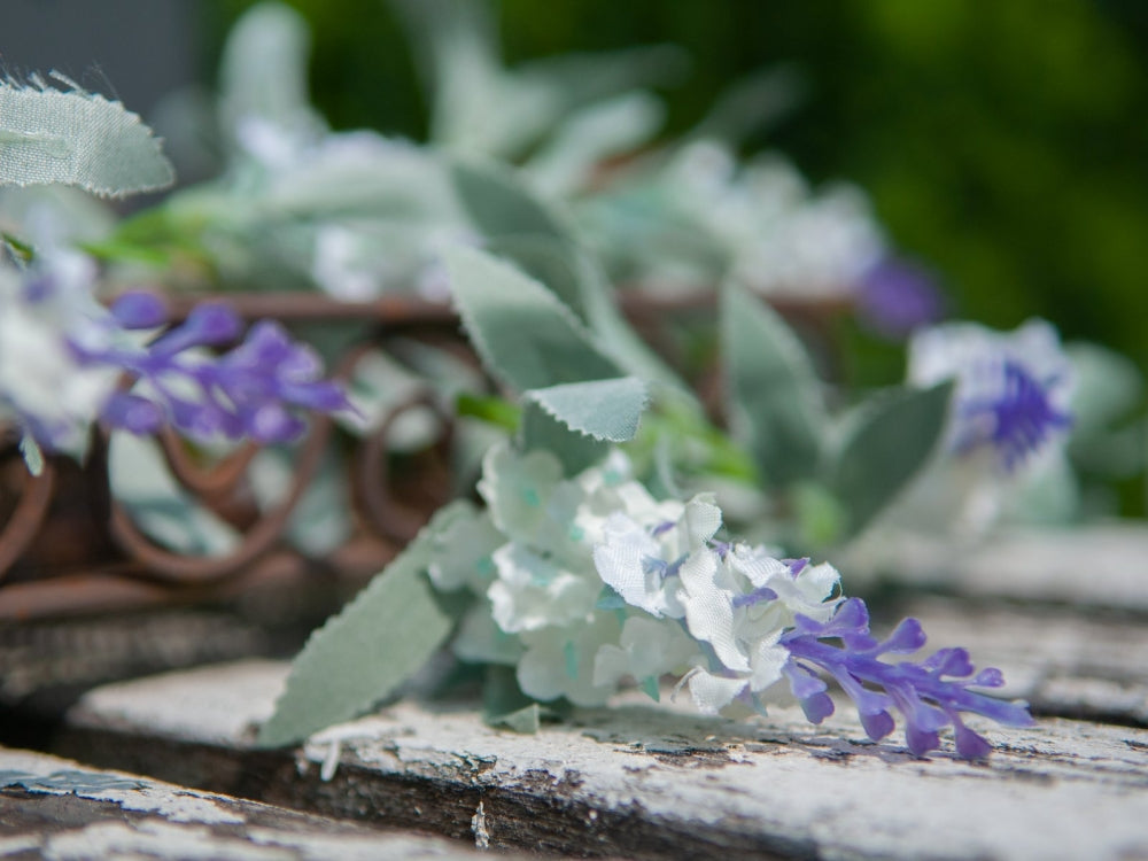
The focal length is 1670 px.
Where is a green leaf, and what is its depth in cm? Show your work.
Location: (556, 265)
Edge pixels: (462, 162), (696, 410)
Size in the image = sqrt((696 - 462)**2 + (410 - 162)**2) = 341 px
Physical size ~ 5.7 cm
Distance from the camera = focal length * physical size / size in the image = 1670 * 5.7 / 341 = 27.9 cm
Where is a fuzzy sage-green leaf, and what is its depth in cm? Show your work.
Location: (366, 645)
Edge pixels: (277, 746), (470, 505)
Size in the image = sqrt((470 - 277)**2 + (746 - 505)**2) = 309 px
Physical size ~ 4.3 cm
Distance from the camera = focal length * physical size / size in the image = 1670 * 4.3 / 309 = 23.2 cm
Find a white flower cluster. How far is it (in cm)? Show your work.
Location: (619, 587)
Edge pixels: (440, 542), (825, 618)
Size in the image = sqrt((825 - 440)**2 + (618 - 542)**2) = 392 px
Physical size ~ 5.2 cm
Distance from the camera = focal length * physical size / size in the image = 1670 * 5.2 / 392 = 22.2 cm
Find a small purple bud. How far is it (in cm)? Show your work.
Location: (200, 330)
Edge pixels: (150, 350), (238, 315)
Size in the image = sqrt((238 - 150)**2 + (350 - 315)**2) = 95 px
Physical size ~ 1.2 cm
Distance from the camera = focal length * physical size / size in the image = 1670 * 1.2 / 95 = 21.1 cm
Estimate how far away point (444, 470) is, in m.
0.306
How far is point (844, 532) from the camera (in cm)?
28.3
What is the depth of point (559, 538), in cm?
22.5
